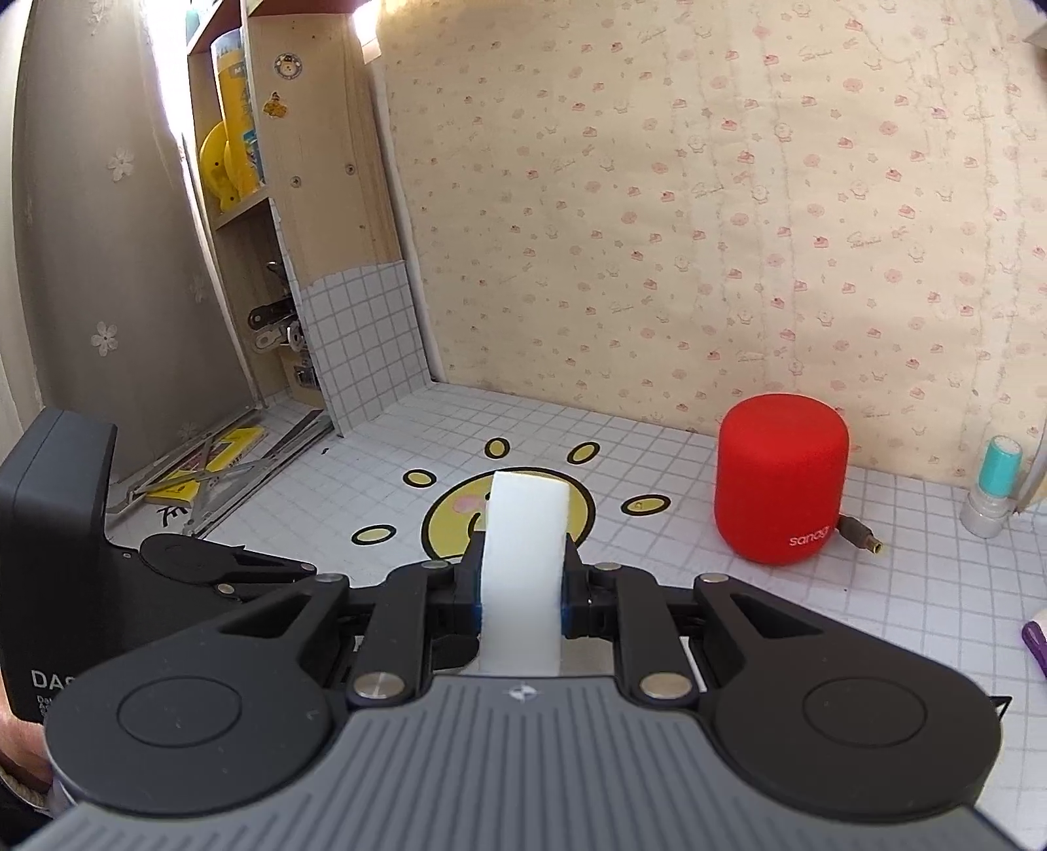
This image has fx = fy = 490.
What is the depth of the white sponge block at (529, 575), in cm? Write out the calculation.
Actual span ≈ 1.8 cm
Edge pixels: (481, 572), (561, 577)
Span in the image = √((561 - 481)² + (577 - 572)²) = 80 px
Depth = focal length × actual span / span in the image = 490 × 1.8 / 80 = 11.0 cm
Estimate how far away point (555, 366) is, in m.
0.457
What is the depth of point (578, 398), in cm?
46.1
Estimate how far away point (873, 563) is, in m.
0.230
